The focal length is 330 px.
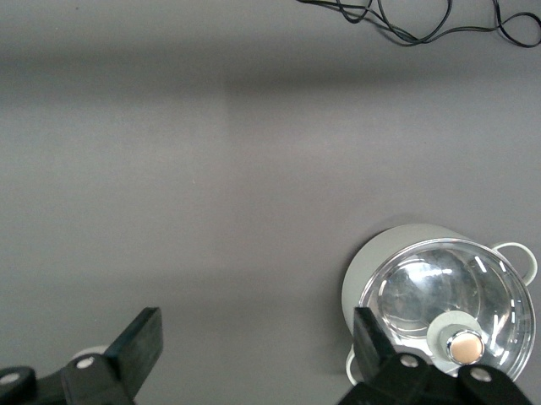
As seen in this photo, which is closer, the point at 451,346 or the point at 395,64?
the point at 451,346

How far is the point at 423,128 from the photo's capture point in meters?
0.555

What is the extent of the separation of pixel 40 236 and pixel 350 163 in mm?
580

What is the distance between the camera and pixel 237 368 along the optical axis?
1.970ft

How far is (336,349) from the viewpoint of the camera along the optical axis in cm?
58.9

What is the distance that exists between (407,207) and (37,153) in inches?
26.26

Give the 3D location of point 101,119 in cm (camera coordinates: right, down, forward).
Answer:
(-30.4, -15.1, 57.9)

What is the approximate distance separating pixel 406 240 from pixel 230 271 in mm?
301

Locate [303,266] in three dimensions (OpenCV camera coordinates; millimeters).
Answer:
(54, 111, 581)

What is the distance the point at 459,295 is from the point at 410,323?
91 mm

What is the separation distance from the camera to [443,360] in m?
0.409

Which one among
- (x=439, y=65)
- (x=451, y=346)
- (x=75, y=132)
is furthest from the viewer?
(x=75, y=132)

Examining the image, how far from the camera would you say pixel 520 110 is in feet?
1.791

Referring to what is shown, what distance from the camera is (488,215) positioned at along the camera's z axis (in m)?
0.560

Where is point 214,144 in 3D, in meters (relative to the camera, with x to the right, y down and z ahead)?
(-0.102, -0.104, 0.573)

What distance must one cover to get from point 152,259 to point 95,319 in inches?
6.37

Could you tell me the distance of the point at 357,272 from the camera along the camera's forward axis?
0.507 metres

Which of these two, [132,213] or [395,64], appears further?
[132,213]

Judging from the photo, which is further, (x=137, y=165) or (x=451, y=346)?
(x=137, y=165)

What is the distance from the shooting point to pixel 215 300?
1.945 ft

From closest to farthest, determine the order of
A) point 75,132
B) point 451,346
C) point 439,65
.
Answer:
1. point 451,346
2. point 439,65
3. point 75,132

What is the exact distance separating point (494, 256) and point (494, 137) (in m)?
0.224

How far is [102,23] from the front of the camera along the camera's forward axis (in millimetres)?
567
